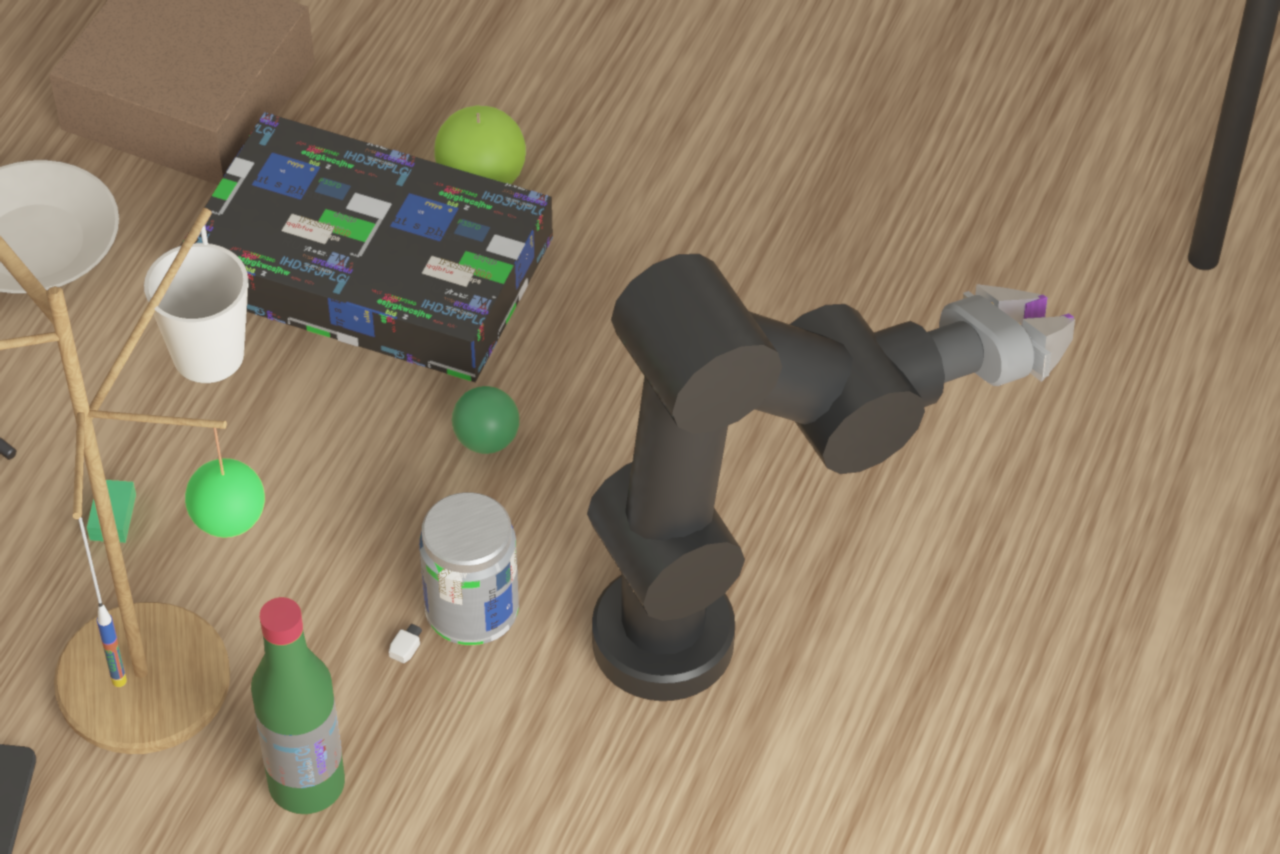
### Measure the point at x=693, y=112 to the cup at x=202, y=311, straight line. (Unit: cm) Roughly is fine.
69

### How far off is the ball at x=224, y=498 from whoever took this picture (cm)? Roughly is fine.
215

### Depth estimate for the plug at x=405, y=643, please. (Unit: cm) Roughly is fine.
242

### Which has the larger distance to the camera, the cup at x=202, y=311 or the point at x=712, y=251?
point at x=712, y=251

### In this picture, how far from the camera is the point at x=988, y=447 (cm)? Roughly is fine.
255

